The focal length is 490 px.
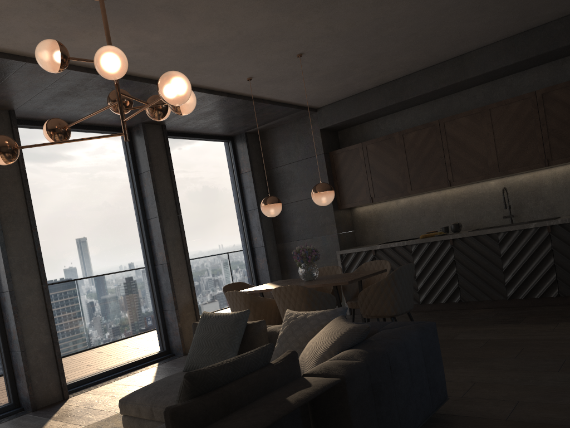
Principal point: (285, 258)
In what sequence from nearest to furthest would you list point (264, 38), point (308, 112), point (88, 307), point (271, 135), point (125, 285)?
point (264, 38), point (88, 307), point (125, 285), point (308, 112), point (271, 135)

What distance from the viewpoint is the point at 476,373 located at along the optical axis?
3722mm

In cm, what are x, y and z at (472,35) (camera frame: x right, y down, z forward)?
(202, -240, 529)

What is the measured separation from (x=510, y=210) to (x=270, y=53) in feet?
11.6

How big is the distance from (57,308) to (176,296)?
1449mm

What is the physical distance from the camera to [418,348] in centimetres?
283

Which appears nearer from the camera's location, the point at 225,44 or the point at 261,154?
the point at 225,44

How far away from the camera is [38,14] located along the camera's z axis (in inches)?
134

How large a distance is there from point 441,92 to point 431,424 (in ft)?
15.5

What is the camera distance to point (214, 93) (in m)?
5.60

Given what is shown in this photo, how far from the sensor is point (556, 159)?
5.51 meters

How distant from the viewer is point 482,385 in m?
3.44

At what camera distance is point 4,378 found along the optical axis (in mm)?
4934

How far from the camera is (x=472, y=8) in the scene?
4549 mm

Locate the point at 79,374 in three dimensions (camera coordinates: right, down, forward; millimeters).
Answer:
(-2309, 1294, 5533)

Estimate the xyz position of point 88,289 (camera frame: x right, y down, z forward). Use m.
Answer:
(-2.29, 0.35, 5.73)

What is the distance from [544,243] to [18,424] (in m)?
5.69

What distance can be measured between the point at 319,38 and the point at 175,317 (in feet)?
12.2

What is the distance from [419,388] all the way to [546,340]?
2.11 meters

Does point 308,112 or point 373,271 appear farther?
point 308,112

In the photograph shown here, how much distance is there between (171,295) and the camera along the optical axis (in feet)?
20.6

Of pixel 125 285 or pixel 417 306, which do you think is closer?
pixel 125 285

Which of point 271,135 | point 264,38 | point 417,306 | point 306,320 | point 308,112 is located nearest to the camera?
point 306,320
